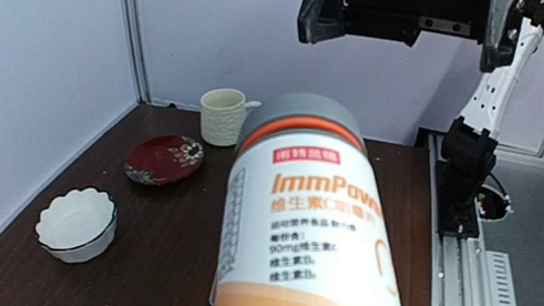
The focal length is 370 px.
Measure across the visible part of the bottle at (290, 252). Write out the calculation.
Real size ≈ 4.6 cm
Endpoints: (219, 252), (389, 252)
Apparent size = 389 − 219 = 170 px
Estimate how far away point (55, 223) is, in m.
0.503
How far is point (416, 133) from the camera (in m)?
0.816
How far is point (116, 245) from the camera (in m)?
0.509
